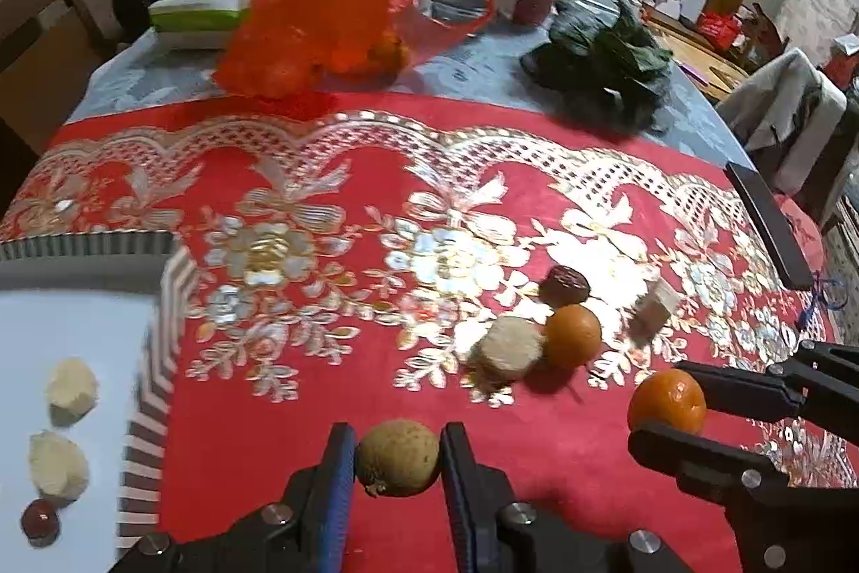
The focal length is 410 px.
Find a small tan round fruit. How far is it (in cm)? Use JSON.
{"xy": [396, 459], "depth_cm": 10.7}
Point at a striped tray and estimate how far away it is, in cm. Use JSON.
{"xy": [103, 299], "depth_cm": 20.2}
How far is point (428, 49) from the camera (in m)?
0.313
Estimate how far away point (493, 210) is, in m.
0.256
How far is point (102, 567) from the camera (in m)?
0.141
